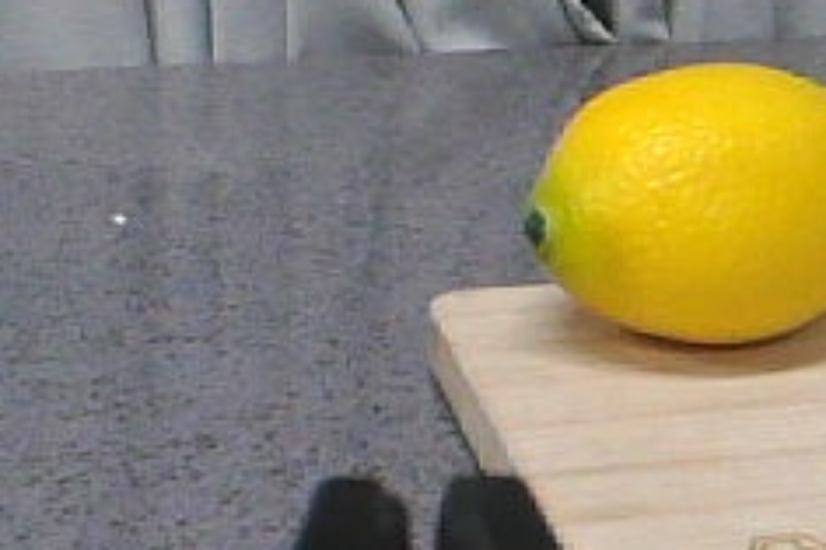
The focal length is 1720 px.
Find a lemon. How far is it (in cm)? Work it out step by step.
Location: (715, 194)
Opposite edges: (708, 64), (708, 341)
Apparent span = 341 - 64 = 277 px
Actual span ≈ 6.4 cm
Distance from the camera = focal length · actual span / apparent span = 1720 · 6.4 / 277 = 39.7 cm
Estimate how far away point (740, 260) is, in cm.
37.4
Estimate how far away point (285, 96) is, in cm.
69.3
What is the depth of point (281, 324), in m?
0.470
